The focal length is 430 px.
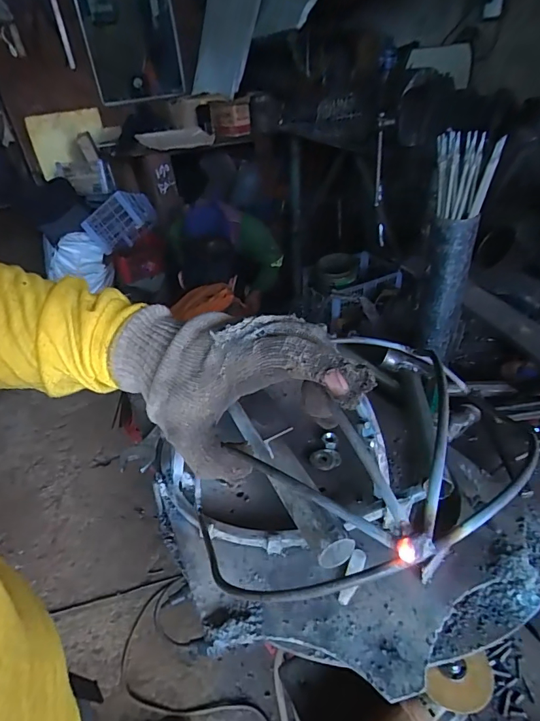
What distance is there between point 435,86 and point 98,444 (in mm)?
1565

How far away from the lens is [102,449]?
5.374 ft

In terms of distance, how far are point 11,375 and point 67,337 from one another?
5.5 cm

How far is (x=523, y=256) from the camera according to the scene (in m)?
1.839

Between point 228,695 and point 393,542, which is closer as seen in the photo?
point 393,542

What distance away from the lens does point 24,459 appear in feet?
5.436

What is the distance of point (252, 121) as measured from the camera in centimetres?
233.3

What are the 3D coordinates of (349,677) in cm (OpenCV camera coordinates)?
(10.2, 40.9, 56.0)

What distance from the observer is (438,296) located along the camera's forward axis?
523 mm

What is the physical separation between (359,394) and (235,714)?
1.043m

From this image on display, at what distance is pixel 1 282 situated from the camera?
29.2cm

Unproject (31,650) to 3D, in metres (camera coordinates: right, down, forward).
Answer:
(-0.135, 0.164, 0.246)

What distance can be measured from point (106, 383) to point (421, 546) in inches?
9.04

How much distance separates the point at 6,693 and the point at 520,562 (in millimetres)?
362

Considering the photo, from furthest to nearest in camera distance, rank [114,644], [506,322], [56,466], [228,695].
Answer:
[56,466] → [114,644] → [228,695] → [506,322]

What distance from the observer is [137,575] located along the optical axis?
4.061ft

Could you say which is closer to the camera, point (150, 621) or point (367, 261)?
point (150, 621)

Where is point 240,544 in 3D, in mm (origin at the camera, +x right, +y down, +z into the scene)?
(-26, 159, 375)

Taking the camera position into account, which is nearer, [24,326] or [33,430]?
[24,326]

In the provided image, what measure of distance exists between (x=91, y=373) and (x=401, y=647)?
28.8 centimetres

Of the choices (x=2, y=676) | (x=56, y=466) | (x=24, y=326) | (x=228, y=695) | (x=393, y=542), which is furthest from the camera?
(x=56, y=466)

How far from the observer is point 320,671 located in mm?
575

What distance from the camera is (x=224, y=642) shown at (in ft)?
1.019
